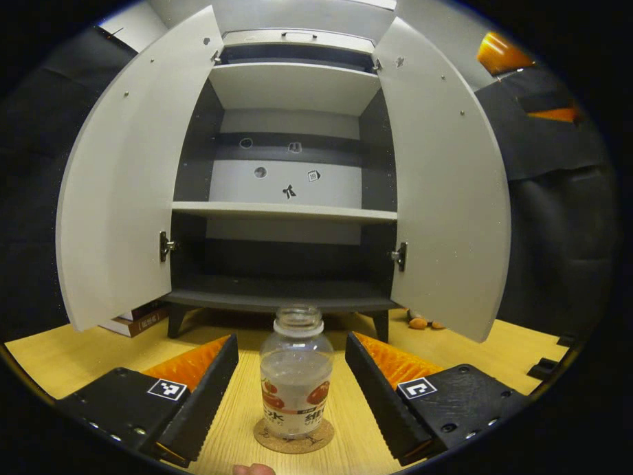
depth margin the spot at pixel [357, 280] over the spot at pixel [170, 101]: 34.1 centimetres.
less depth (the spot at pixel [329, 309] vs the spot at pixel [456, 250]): The spot at pixel [456, 250].
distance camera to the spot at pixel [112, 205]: 17.1 centimetres.
